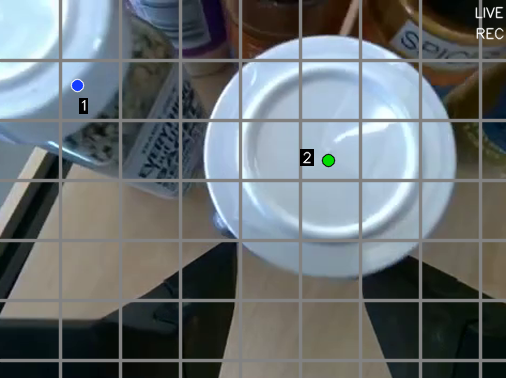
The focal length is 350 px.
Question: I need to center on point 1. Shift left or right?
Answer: left

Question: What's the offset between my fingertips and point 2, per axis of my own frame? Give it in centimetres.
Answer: right: 0.1 cm, up: 4.1 cm and back: 4.0 cm

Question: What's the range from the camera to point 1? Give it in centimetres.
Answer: approximately 6.4 cm

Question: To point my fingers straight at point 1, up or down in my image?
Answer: up

